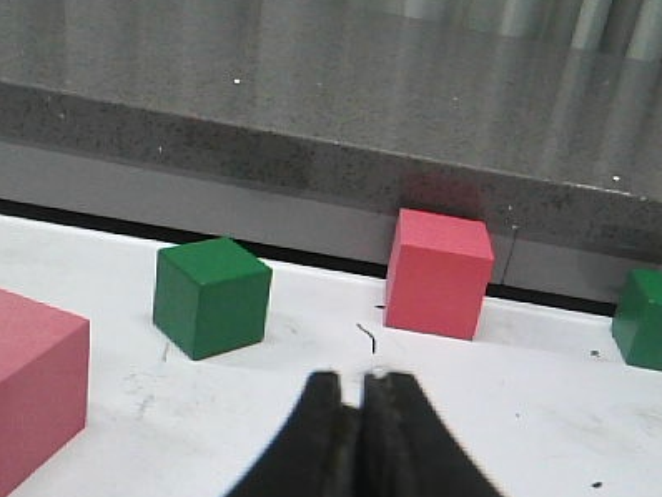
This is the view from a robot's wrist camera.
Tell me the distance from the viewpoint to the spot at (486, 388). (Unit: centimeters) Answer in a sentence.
Judging by eye, the spot at (486, 388) is 47.9 centimetres from the camera.
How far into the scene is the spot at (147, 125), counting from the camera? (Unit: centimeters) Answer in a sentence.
Seen from the camera, the spot at (147, 125) lies at a depth of 55.6 centimetres.
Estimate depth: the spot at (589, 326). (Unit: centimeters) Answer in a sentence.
In camera coordinates, the spot at (589, 326) has a depth of 57.1 centimetres.
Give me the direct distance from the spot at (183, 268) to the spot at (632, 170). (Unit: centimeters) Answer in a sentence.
The spot at (183, 268) and the spot at (632, 170) are 34.8 centimetres apart.
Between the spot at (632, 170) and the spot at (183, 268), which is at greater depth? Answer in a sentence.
Seen from the camera, of the spot at (632, 170) and the spot at (183, 268) the further one is the spot at (632, 170).
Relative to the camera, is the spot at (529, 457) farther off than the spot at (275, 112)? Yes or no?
No.
